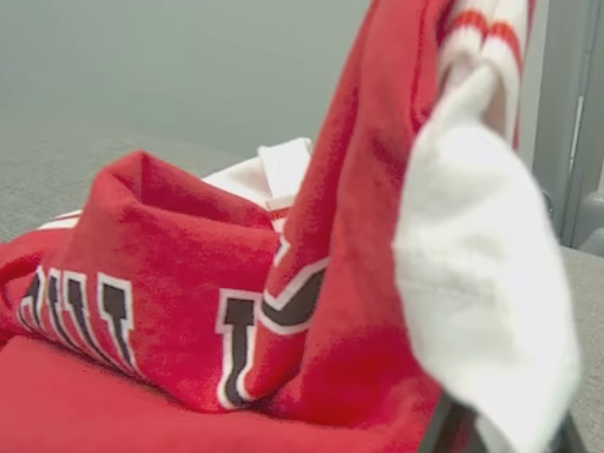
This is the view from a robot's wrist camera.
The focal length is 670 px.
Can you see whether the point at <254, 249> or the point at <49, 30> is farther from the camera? The farther one is the point at <49, 30>.
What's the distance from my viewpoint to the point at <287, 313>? Looks like 154 millimetres.
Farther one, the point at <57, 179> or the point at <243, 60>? The point at <243, 60> lies farther out.
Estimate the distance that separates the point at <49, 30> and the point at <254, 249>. I get 899 millimetres.
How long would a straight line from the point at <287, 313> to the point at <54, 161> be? Approximately 365 millimetres.
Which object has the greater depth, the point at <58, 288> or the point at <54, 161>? The point at <54, 161> is the farther one.
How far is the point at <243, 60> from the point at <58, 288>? Best guess: 648 millimetres.
